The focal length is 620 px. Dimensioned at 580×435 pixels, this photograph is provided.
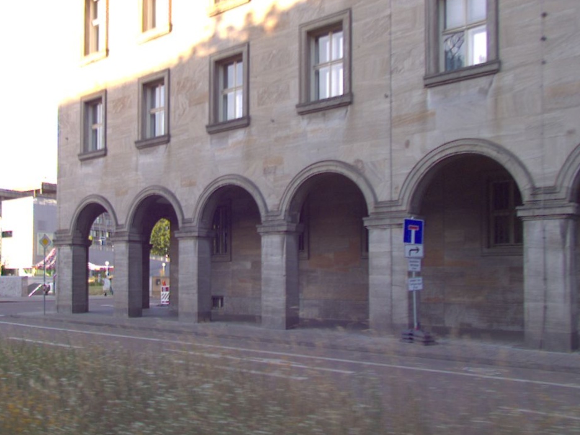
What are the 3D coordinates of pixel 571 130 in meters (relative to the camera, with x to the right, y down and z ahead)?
(5.93, -1.77, 14.51)

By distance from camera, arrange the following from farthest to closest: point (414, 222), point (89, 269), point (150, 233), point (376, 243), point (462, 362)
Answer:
point (150, 233), point (89, 269), point (376, 243), point (414, 222), point (462, 362)

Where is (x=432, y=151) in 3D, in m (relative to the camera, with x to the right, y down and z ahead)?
(3.46, -1.58, 16.22)

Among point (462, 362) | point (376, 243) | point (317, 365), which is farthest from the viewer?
point (376, 243)

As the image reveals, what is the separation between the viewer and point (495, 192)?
19.0 m

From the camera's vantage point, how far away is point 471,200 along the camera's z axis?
1913cm

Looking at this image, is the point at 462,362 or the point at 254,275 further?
the point at 254,275

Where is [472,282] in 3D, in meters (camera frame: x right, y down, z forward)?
(5.21, 1.85, 18.93)

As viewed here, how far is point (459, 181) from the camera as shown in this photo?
763 inches

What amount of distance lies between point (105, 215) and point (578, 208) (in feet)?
62.3

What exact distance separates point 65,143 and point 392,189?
15.2 metres

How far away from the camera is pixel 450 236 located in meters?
19.4

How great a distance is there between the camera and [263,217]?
750 inches

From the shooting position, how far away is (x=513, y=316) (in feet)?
59.7

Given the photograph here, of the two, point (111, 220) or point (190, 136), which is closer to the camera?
point (190, 136)

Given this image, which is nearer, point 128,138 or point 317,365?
point 317,365

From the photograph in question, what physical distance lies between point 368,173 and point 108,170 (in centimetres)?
1125

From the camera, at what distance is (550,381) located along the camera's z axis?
11.3 metres

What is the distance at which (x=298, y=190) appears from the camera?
18453 mm

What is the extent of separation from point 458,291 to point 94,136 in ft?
50.4

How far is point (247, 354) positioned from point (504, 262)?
8.29m

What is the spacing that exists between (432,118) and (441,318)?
244 inches

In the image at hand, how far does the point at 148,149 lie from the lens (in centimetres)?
2221
